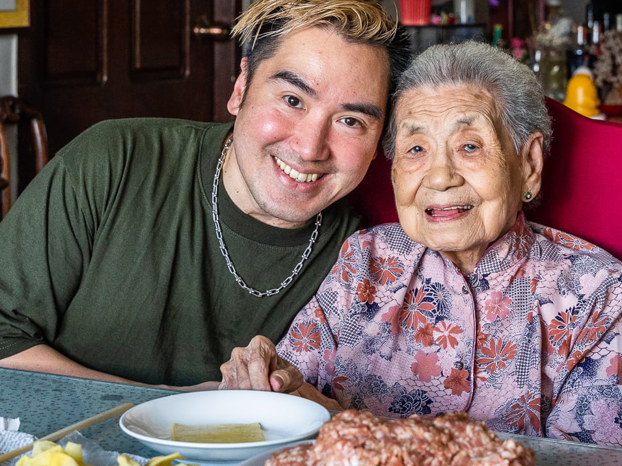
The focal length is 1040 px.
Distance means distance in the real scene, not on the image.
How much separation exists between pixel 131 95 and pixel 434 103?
2046 millimetres

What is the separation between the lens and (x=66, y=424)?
3.91ft

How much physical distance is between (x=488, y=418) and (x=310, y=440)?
561 mm

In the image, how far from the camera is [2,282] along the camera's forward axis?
66.0 inches

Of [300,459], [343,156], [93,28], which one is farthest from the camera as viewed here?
[93,28]

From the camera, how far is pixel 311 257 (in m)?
1.77

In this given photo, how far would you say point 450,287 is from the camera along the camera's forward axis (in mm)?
1643

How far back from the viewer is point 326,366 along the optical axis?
1682 millimetres

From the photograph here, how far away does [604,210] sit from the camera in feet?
5.74

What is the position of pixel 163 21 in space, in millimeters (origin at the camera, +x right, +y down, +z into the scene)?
(-510, -731, 3566)

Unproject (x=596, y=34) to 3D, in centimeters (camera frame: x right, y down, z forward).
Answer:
(111, -77, 400)

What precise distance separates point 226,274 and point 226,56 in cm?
217

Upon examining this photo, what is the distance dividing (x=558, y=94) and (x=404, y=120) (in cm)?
240

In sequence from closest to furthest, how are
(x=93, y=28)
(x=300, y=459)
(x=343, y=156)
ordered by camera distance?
(x=300, y=459), (x=343, y=156), (x=93, y=28)

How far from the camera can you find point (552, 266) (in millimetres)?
1623

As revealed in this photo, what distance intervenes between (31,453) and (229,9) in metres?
2.96

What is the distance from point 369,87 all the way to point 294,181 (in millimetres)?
190

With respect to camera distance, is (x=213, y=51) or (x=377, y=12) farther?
(x=213, y=51)

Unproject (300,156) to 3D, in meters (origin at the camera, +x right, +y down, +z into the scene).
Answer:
(-0.02, -0.12, 1.61)

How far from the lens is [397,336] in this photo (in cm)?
166

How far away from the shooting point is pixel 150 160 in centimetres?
177

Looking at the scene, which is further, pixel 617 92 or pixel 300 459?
pixel 617 92

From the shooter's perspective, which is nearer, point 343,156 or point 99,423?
point 99,423
